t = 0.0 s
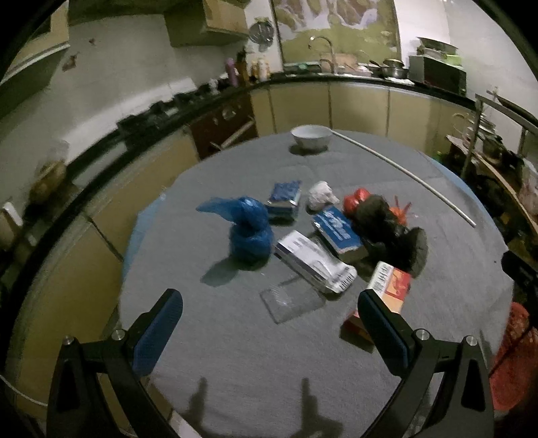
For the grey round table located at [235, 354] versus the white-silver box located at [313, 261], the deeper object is the white-silver box.
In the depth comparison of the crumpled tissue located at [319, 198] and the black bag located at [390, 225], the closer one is the black bag.
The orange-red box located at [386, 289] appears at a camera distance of 0.205 m.
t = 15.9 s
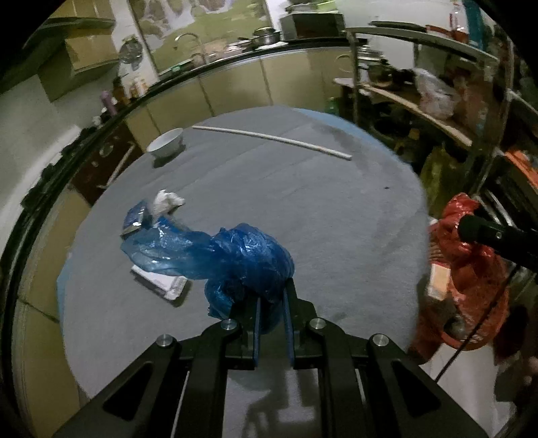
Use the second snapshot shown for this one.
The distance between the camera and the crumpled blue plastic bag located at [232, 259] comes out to 0.096 m.
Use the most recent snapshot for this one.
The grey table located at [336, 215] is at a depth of 0.285 m.
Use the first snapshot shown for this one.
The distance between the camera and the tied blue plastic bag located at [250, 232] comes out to 0.287 m.
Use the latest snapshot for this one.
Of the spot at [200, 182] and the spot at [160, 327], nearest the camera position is the spot at [160, 327].
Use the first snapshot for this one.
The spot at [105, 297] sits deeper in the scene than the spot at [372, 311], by 0.274 m.
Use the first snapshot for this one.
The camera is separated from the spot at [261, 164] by 0.549 m.
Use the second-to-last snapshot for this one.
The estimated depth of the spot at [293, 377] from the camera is 0.193 m.
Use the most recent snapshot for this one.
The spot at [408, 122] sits 0.719 m from the camera.
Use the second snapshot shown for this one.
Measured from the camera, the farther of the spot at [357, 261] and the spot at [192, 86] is the spot at [192, 86].
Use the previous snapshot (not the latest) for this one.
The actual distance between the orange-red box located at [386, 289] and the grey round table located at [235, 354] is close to 0.198 m.
